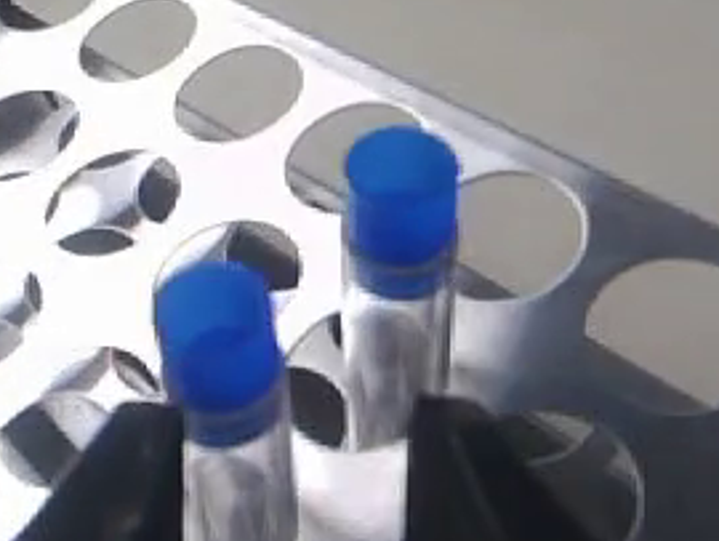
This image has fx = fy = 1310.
How much distance separates the camera from the surface at (113, 193)? (in inches) Digits only. Answer: 7.7
From the camera's point of view, which is nearer: the surface at (427, 97) or the surface at (653, 91)? Answer: surface at (427, 97)
What is the direct line distance between the surface at (145, 73) and the surface at (653, 91)? (in inches) Digits only. Answer: 5.5
ok so the surface at (145, 409) and the surface at (145, 73), which one is further away from the camera in this shot Answer: surface at (145, 73)
depth of the surface at (235, 435)
(in inches) Digits only. Answer: 5.1
Give me the direct distance from the surface at (360, 510) to the surface at (113, 193). (in inches) Digits only. Answer: 2.8
